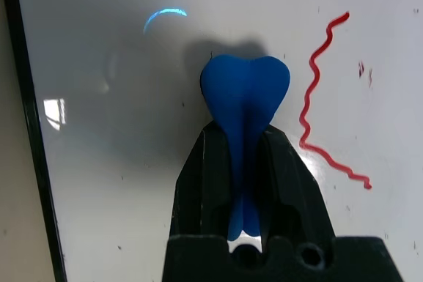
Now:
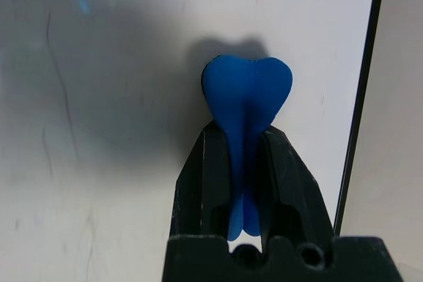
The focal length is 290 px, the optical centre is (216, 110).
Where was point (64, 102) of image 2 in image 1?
hidden
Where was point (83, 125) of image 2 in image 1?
hidden
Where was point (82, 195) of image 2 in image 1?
hidden
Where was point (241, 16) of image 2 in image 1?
[348, 110]
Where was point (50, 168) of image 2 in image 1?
hidden
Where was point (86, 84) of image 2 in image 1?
hidden
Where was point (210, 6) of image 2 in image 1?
[324, 105]
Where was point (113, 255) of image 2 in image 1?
out of view
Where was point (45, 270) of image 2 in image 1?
out of view
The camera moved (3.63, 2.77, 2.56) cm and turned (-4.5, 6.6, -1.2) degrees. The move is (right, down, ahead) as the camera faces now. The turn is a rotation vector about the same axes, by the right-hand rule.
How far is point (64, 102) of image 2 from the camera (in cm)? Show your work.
In image 1: hidden, so can't triangulate
Depth ≈ 10.9 cm
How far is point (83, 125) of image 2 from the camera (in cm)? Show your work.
In image 1: hidden, so can't triangulate
Depth ≈ 11.3 cm
